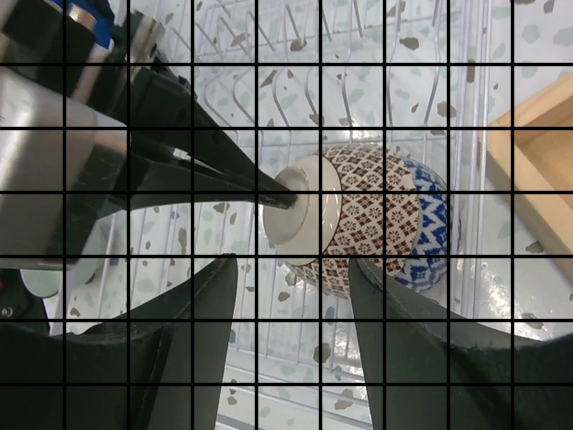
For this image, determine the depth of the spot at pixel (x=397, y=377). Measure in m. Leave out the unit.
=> 0.081
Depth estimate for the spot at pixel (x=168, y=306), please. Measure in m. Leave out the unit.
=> 0.091
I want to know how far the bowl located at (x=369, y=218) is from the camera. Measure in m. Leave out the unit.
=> 0.214
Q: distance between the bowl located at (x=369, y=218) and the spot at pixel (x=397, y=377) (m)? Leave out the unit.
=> 0.140
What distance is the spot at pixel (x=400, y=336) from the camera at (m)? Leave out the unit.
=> 0.079
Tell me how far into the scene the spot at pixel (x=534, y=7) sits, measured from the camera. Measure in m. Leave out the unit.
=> 0.286
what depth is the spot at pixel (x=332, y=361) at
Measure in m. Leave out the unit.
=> 0.303
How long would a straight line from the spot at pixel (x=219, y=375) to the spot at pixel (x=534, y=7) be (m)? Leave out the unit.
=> 0.355
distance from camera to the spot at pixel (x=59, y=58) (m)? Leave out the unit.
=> 0.120
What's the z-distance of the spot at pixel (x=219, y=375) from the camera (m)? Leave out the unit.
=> 0.118
